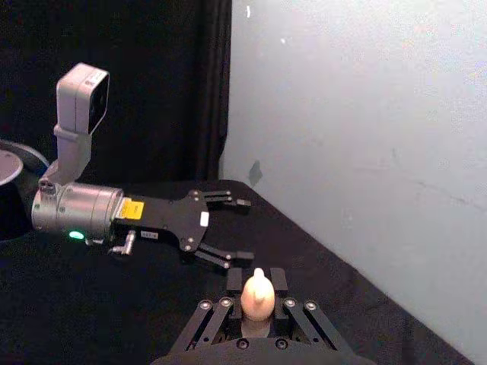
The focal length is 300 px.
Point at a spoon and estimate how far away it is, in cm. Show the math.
Position in the image: (257, 296)
Endpoints: (241, 295), (275, 295)
Span in pixels = 275 - 241 = 34 px
Real span ≈ 1.5 cm
Depth = focal length * real span / span in pixels = 300 * 1.5 / 34 = 13.2 cm
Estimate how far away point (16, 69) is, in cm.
73.1
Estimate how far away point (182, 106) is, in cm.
93.6
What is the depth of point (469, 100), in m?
0.344
